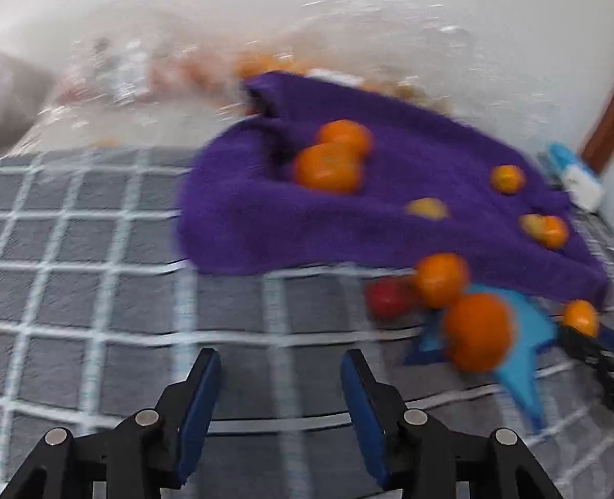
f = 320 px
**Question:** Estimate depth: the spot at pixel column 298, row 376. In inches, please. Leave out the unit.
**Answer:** 5.0

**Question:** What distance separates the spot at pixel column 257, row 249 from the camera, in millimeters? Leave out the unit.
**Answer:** 149

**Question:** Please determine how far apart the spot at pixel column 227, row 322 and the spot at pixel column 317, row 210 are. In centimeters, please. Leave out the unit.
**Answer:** 6.6

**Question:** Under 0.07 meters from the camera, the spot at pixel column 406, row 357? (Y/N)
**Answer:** N

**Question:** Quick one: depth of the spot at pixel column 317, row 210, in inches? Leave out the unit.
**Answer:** 5.9

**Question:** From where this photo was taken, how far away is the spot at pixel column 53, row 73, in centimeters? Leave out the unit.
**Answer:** 30.8

